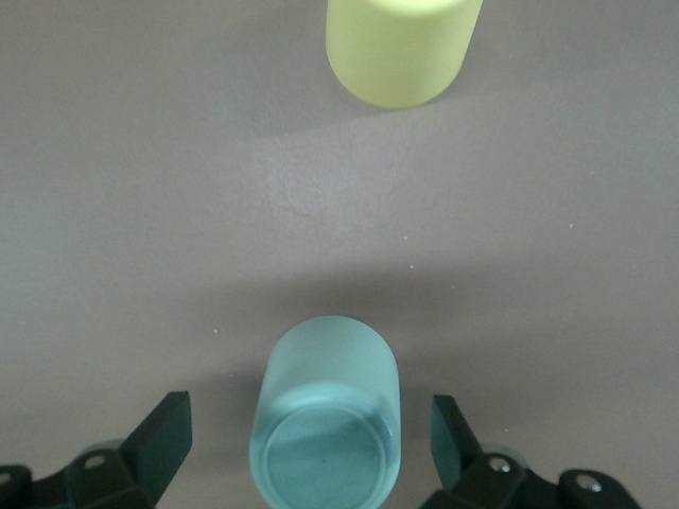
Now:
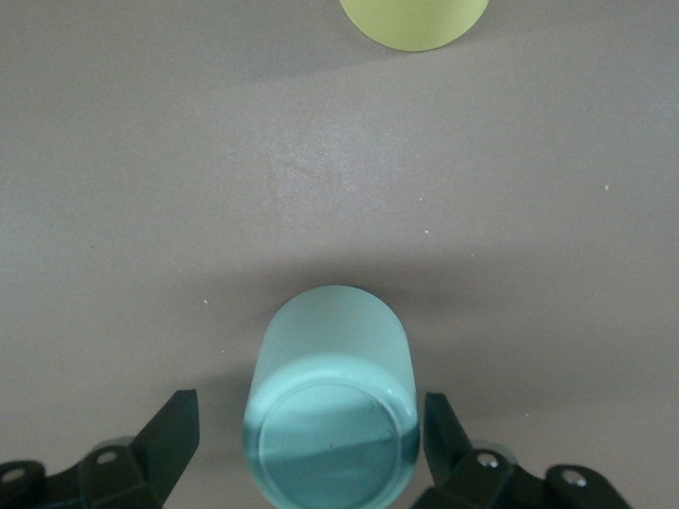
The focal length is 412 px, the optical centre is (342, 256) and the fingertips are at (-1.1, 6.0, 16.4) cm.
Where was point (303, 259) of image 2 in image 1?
[303, 291]
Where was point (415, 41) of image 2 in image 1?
[398, 100]
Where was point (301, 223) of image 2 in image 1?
[300, 260]
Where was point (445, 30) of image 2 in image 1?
[424, 89]
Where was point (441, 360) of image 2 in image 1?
[435, 366]
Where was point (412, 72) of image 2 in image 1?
[396, 127]
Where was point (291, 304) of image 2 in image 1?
[293, 332]
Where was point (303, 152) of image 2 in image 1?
[301, 198]
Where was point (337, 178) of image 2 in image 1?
[332, 220]
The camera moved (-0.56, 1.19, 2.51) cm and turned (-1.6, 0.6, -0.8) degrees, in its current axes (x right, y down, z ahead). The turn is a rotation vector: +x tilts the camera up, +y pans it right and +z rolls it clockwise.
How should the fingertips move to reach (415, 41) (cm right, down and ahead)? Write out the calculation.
Same point in image 1: (398, 100)
Lens distortion: small
Without the rotation = (398, 100) rotated by (1.6, -0.6, 0.8) degrees = (396, 88)
Parallax in y = 88 - 41 = 47 px
Pixels from centre = 88 - 256 = -168 px
Depth = (focal length × move down - pixels from centre × move ahead) / parallax = (412 × 1.19 - (-168) × 2.51) / 47 = (490.28 - (-421.68)) / 47 = 911.96 / 47 = 19.4 cm
Right of the camera = (x - centre x) × depth / focal length = (415 - 342) × 19.4 / 412 = 3.4 cm
Down from the camera = (y - centre y) × depth / focal length = (41 - 256) × 19.4 / 412 = -10.1 cm
From the fingertips = (right, down, depth) - fingertips = (3.4, -10.1, 19.4) - (-1.1, 6.0, 16.4) = (4.5, -16.1, 3.0) cm
Would the fingertips close on that exact spot? no
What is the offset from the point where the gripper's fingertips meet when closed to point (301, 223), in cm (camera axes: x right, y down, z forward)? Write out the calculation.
Same point in image 1: (300, 260)
Lens distortion: small
Without the rotation = (300, 260) rotated by (1.6, -0.6, 0.8) degrees = (296, 248)
Parallax in y = 248 - 223 = 25 px
Pixels from centre = 248 - 256 = -8 px
Depth = (focal length × move down - pixels from centre × move ahead) / parallax = (412 × 1.19 - (-8) × 2.51) / 25 = (490.28 - (-20.08)) / 25 = 510.36 / 25 = 20.4 cm
Right of the camera = (x - centre x) × depth / focal length = (301 - 342) × 20.4 / 412 = -2.0 cm
Down from the camera = (y - centre y) × depth / focal length = (223 - 256) × 20.4 / 412 = -1.6 cm
From the fingertips = (right, down, depth) - fingertips = (-2.0, -1.6, 20.4) - (-1.1, 6.0, 16.4) = (-0.9, -7.6, 4.0) cm
Would the fingertips close on that exact spot? no
